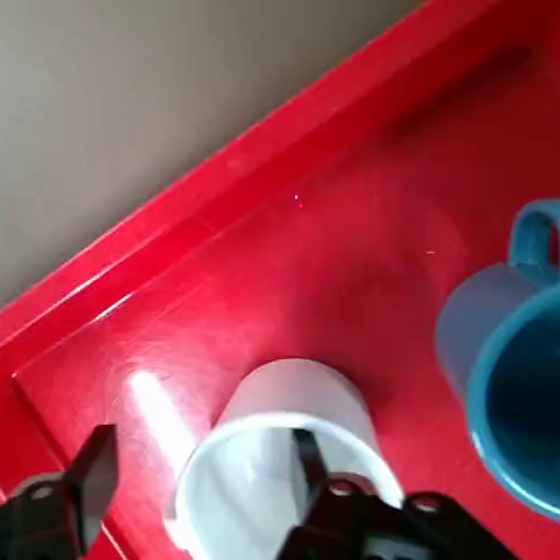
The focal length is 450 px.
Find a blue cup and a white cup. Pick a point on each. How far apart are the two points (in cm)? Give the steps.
Blue cup: pixel (541, 347), depth ≈ 18.1 cm
White cup: pixel (231, 508), depth ≈ 19.0 cm
Gap across the image ≈ 14.3 cm
Depth gap = 19.0 - 18.1 = 0.9 cm
Straight-line distance = sqrt(gap across the image^2 + depth gap^2) = sqrt(14.3^2 + 0.9^2) = 14.3 cm
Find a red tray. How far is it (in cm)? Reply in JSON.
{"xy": [319, 242], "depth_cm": 19.7}
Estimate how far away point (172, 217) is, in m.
0.179
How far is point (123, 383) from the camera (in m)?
0.229
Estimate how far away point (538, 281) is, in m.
0.134
